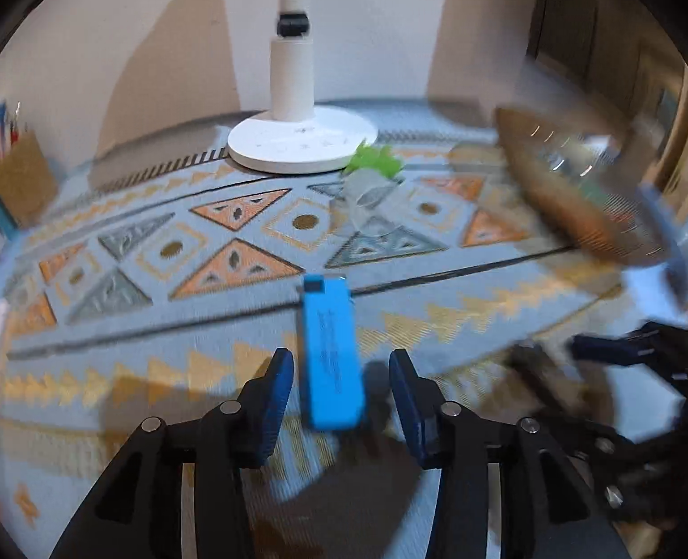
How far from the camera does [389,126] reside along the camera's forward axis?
31.2 centimetres

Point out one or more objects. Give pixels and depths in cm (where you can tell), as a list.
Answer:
- blue bar (331, 353): 11.8 cm
- green toy (378, 161): 22.0 cm
- clear cap (364, 194)
- patterned cloth (163, 344): 12.5 cm

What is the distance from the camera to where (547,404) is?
0.117 metres

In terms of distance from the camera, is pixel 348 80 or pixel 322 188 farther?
pixel 348 80

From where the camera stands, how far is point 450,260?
0.583 feet

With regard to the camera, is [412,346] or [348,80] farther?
[348,80]

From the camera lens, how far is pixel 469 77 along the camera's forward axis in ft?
1.043

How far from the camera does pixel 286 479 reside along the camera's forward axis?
0.308 ft

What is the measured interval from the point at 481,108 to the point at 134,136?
0.551 metres

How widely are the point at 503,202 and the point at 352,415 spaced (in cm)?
24.1

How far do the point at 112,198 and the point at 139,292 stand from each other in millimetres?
156

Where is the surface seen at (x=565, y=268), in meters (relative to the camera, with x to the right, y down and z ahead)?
(0.199, -0.011, 0.187)

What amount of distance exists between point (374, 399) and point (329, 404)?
0.026m

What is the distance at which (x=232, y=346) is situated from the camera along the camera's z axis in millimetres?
130

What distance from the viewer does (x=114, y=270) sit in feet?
0.498

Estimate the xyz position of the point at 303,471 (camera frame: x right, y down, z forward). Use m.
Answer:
(-0.017, 0.083, 0.097)

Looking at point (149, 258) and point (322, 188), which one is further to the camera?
point (322, 188)

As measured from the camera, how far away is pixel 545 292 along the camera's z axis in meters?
0.168
